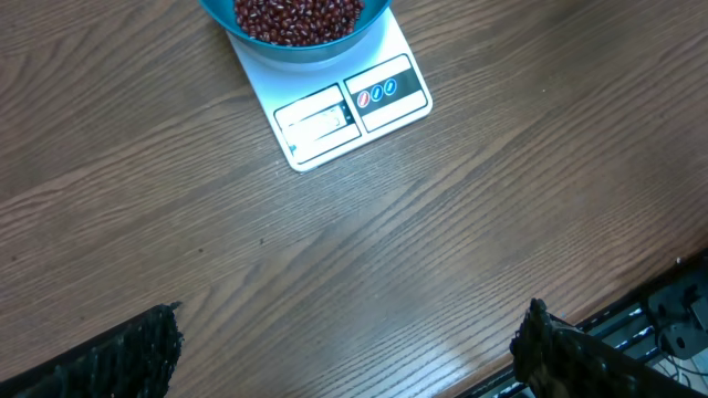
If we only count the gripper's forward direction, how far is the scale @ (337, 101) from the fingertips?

For the fingertips to be even with the scale, the arm must advance 27.5 cm.

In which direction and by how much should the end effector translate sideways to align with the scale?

The off-center distance of the scale from the gripper centerline is 1.6 cm left.

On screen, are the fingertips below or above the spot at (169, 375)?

The fingertips appear above the spot at (169, 375) in the image.

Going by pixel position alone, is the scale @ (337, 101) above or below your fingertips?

The scale @ (337, 101) appears above the fingertips in the photo.

